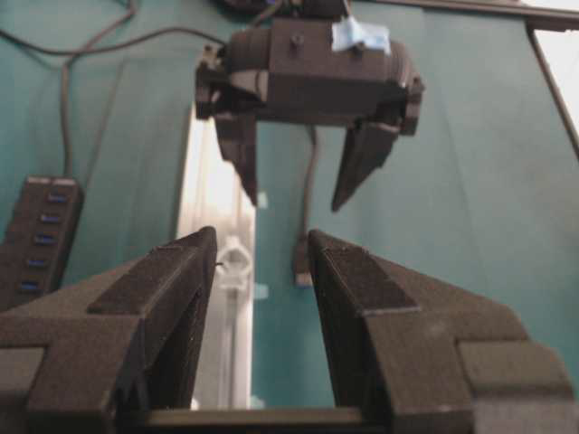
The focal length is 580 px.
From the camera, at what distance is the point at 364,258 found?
119mm

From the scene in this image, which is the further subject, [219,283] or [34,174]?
[34,174]

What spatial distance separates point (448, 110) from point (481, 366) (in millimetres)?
562

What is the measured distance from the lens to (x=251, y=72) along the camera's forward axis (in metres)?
0.293

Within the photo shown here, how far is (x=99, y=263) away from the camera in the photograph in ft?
1.484

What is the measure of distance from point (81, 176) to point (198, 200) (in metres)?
0.110

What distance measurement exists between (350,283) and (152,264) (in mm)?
40

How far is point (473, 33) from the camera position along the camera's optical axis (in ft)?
2.263

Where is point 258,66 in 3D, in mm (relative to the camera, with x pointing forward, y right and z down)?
(290, -10, -74)

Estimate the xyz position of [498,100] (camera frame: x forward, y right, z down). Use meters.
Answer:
(0.617, 0.237, -0.121)

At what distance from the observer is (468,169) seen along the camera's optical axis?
55.0 centimetres

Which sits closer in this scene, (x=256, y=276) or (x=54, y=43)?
(x=256, y=276)

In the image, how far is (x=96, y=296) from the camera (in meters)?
0.096

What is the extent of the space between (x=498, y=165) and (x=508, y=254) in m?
0.106

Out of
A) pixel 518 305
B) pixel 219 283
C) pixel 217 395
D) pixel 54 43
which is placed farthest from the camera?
pixel 54 43

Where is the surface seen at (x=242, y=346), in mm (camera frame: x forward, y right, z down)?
(399, -24, 93)

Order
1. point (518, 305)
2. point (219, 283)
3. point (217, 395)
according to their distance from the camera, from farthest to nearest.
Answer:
1. point (518, 305)
2. point (219, 283)
3. point (217, 395)

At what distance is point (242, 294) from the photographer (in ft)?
1.386

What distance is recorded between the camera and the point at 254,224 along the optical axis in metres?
0.488

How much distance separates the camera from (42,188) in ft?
1.550

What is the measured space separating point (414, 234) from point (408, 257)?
25 millimetres

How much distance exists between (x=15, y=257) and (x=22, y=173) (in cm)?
10.2
